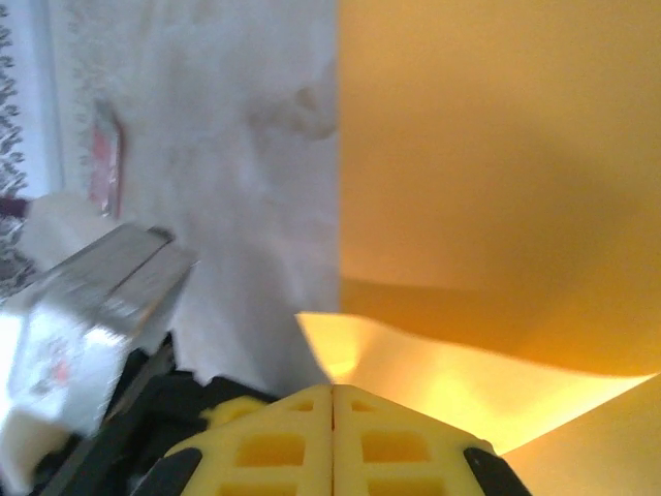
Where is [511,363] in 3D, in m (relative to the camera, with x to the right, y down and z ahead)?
(0.045, 0.028, 0.101)

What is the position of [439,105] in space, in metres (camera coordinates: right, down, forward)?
(0.030, -0.040, 0.110)

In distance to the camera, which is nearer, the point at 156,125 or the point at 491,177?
the point at 491,177

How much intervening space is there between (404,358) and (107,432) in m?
0.095

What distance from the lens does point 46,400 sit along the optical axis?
105 millimetres

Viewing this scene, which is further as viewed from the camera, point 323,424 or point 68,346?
point 68,346

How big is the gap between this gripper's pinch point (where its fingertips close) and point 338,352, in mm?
51

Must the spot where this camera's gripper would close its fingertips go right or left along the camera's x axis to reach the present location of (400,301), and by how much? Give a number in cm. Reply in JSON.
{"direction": "right", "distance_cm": 2.1}

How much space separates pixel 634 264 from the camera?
0.081 m

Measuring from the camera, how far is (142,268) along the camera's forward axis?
10.5cm

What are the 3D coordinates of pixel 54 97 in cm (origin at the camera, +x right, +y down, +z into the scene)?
(-35.8, -20.0, 52.0)

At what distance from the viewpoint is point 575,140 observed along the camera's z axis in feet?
0.285

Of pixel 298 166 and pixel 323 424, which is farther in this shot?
pixel 298 166

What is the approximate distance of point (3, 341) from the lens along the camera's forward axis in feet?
0.318

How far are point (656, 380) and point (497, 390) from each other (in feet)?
0.111

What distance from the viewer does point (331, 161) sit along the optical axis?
0.474ft

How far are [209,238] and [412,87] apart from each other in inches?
5.72

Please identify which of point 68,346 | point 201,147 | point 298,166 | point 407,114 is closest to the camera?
point 68,346

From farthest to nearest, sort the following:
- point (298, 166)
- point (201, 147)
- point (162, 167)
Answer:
point (162, 167) > point (201, 147) > point (298, 166)

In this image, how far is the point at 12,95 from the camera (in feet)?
1.707

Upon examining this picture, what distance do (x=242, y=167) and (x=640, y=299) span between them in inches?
6.24

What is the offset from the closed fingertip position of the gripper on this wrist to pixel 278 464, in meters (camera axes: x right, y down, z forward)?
(-0.010, 0.002, -0.021)

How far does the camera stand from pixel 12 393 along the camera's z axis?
0.104 m

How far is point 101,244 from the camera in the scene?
0.342 ft

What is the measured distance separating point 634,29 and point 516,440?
0.095m

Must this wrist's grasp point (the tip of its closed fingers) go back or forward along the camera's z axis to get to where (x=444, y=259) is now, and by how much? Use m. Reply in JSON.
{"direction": "forward", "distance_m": 0.021}

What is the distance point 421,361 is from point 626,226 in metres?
0.064
